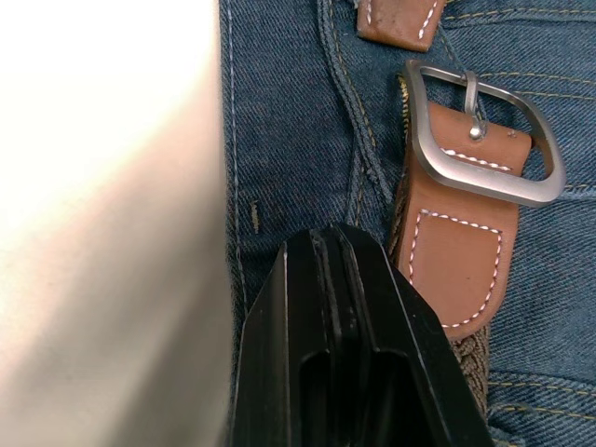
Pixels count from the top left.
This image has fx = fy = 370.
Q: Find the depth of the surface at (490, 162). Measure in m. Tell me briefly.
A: The range from the camera to the surface at (490, 162) is 0.097 metres.
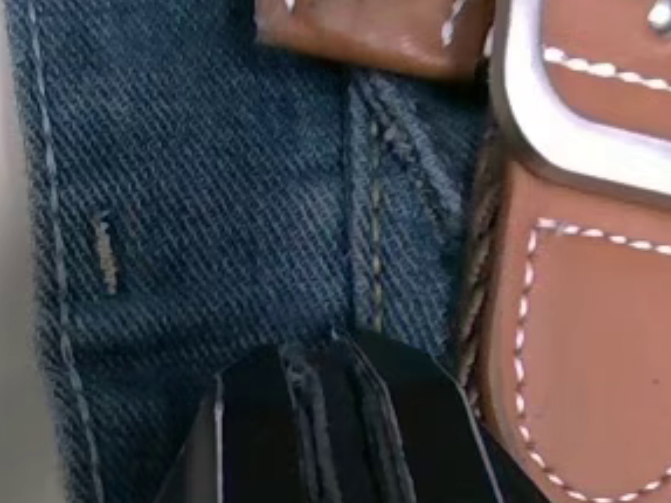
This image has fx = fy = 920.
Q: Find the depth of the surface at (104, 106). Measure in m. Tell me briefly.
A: The range from the camera to the surface at (104, 106) is 0.103 metres.
